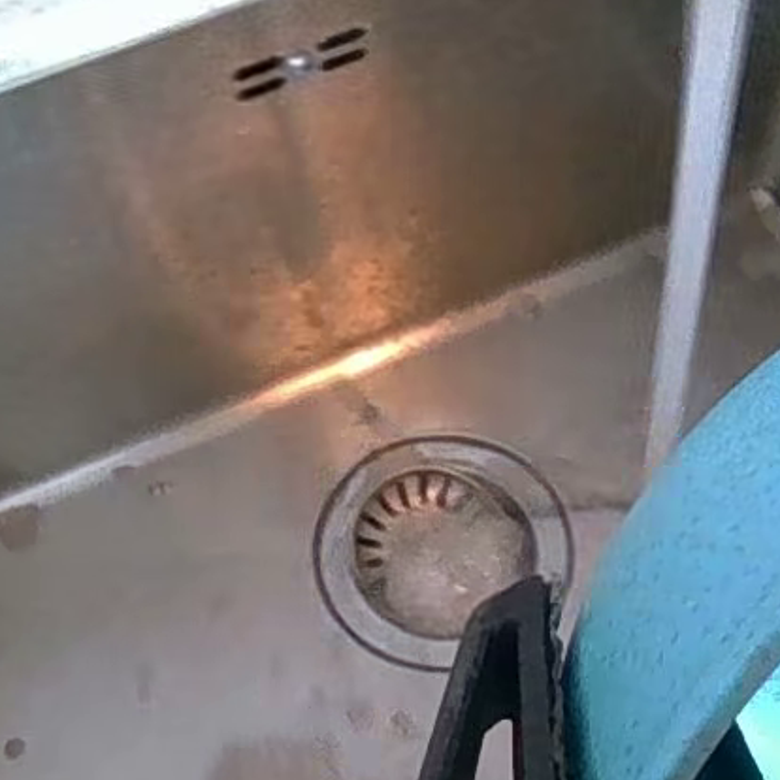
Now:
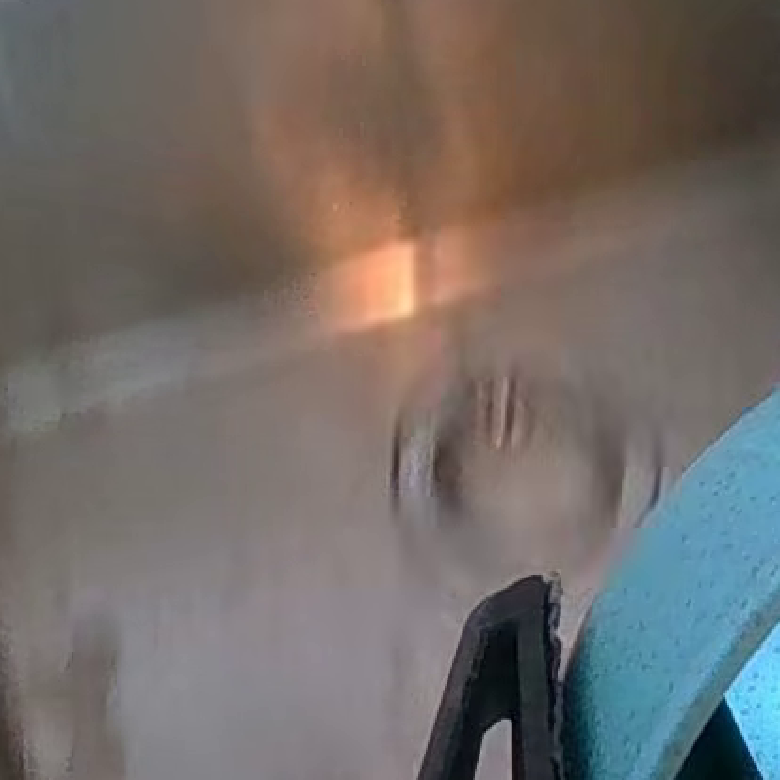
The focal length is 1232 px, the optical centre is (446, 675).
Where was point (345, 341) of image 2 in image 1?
[264, 439]
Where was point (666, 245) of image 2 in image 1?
[562, 319]
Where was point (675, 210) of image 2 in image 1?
[567, 285]
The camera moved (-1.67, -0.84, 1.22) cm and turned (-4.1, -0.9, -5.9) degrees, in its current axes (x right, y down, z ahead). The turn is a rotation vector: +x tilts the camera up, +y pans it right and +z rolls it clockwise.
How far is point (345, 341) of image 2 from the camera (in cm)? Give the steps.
Same point in image 1: (264, 439)
Lens distortion: small
Corrected for the turn = (264, 439) rotated by (4.1, 0.9, 5.9) degrees = (311, 330)
Parallax in x = 311 − 345 = -34 px
Pixels from centre = 311 − 446 = -135 px
Depth = (focal length × move right − pixels from centre × move ahead) / parallax = (1232 × (-1.67) − (-135) × 1.22) / (-34) = (-2057.44 − (-164.7)) / (-34) = -1892.74 / (-34) = 55.7 cm
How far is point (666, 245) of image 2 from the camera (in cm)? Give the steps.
Same point in image 1: (562, 319)
Lens distortion: small
Corrected for the turn = (562, 319) rotated by (4.1, 0.9, 5.9) degrees = (626, 236)
Parallax in x = 626 − 666 = -40 px
Pixels from centre = 626 − 446 = 180 px
Depth = (focal length × move right − pixels from centre × move ahead) / parallax = (1232 × (-1.67) − 180 × 1.22) / (-40) = (-2057.44 − 219.6) / (-40) = -2277.04 / (-40) = 56.9 cm
